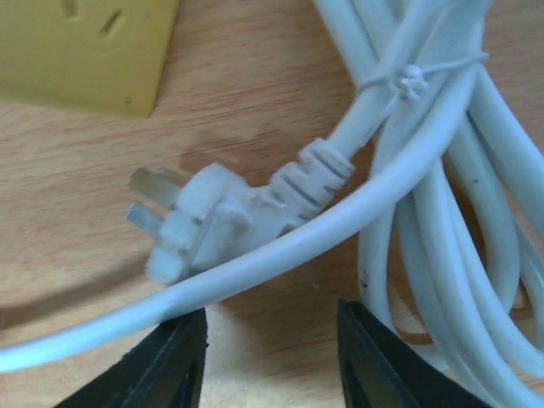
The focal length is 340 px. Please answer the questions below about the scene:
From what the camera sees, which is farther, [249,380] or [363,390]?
[249,380]

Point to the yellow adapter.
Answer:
[86,47]

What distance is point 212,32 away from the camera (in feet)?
0.335

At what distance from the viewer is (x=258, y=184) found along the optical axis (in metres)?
0.104

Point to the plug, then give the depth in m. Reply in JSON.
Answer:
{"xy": [200, 225], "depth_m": 0.079}

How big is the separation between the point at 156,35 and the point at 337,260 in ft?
0.274

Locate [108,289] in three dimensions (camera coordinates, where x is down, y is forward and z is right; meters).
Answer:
(0.030, 0.114, -0.055)

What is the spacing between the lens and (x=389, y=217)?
88mm

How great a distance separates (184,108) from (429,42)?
0.070 metres

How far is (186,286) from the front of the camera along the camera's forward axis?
0.077 m

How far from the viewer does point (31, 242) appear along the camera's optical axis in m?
0.116

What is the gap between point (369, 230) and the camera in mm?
89

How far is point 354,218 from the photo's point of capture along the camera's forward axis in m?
0.071

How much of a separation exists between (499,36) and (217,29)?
0.081 meters

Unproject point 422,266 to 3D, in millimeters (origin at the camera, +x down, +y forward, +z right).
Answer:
(18, 91, 42)

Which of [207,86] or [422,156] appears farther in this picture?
[207,86]

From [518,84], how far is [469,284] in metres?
0.058

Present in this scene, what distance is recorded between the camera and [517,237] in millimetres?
93
